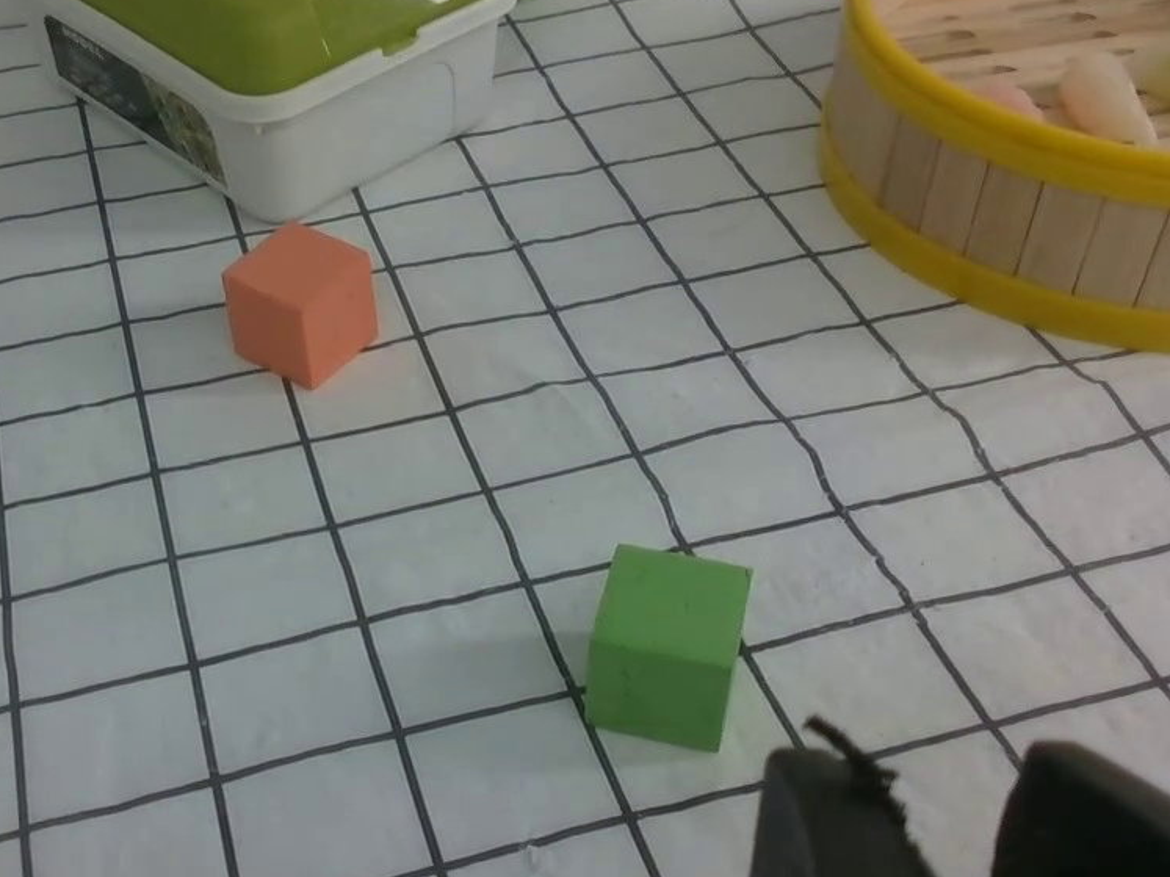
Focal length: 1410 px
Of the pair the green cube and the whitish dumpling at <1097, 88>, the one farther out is the whitish dumpling.
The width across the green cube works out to 3.4 cm.
